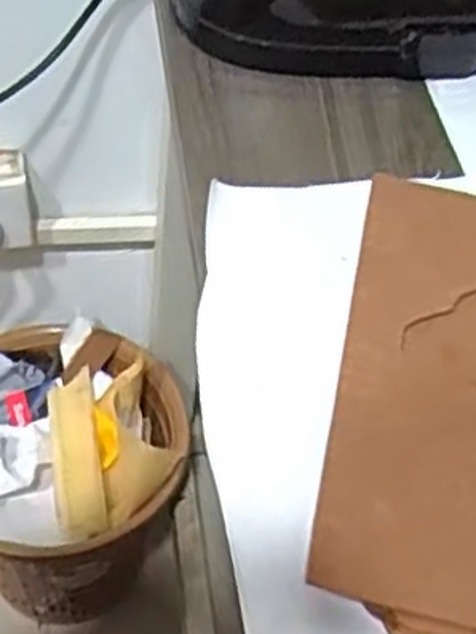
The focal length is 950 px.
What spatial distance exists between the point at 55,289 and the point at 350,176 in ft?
1.74

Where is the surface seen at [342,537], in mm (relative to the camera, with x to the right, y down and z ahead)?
(42, 88, 389)

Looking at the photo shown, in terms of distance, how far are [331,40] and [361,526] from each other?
1.142 ft

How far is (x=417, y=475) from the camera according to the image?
0.41 meters

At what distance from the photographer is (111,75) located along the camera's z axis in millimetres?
783

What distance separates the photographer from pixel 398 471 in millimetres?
414

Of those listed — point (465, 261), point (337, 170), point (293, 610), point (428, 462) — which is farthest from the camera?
point (337, 170)

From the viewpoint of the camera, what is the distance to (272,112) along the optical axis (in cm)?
56.4

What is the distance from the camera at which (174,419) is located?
1.01 m

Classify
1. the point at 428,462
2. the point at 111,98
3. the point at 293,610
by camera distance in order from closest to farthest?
the point at 293,610, the point at 428,462, the point at 111,98

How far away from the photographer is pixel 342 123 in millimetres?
564

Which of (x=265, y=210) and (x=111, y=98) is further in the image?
(x=111, y=98)

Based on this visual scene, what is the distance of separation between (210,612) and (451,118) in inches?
21.44

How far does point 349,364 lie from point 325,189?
13.2 centimetres

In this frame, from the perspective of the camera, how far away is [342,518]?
0.40 m

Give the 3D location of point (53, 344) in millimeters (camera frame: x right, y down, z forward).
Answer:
(-194, 28, 996)

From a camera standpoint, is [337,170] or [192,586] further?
[192,586]

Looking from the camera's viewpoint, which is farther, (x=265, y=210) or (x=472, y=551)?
(x=265, y=210)

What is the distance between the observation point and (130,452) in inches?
35.63

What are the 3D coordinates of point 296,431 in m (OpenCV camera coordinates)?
(0.025, 0.049, 0.415)

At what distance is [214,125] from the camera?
55.1 cm

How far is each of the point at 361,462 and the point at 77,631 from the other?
793mm

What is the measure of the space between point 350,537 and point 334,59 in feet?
1.08
